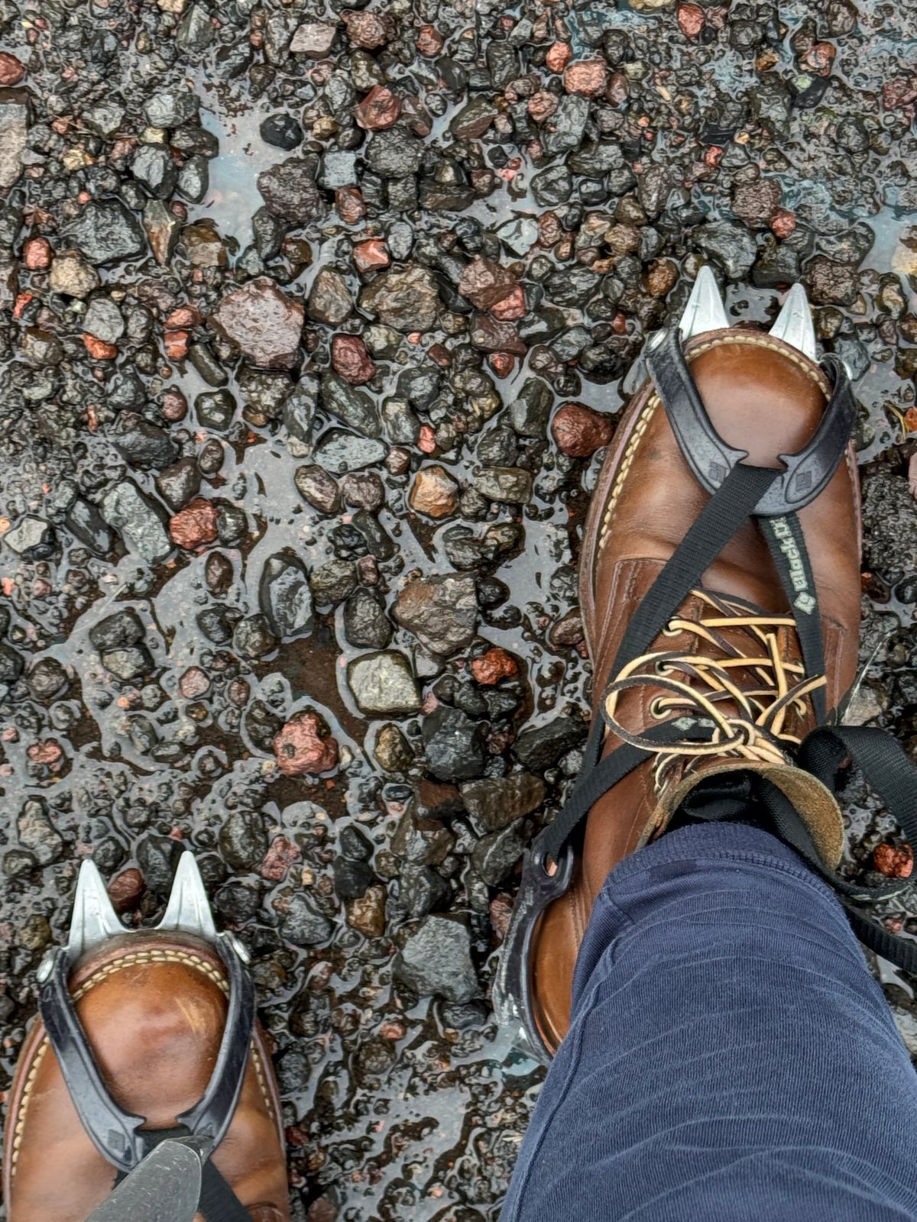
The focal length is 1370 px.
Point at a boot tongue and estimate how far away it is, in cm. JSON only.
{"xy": [746, 804], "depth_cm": 51.5}
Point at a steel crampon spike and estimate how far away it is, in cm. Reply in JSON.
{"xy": [91, 913], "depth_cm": 55.6}
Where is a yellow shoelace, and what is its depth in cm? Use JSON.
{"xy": [720, 686], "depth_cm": 54.4}
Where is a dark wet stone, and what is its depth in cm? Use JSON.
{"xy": [438, 961], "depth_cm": 57.4}
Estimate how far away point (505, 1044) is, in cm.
58.3
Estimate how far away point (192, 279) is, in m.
0.574
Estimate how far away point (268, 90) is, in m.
0.579
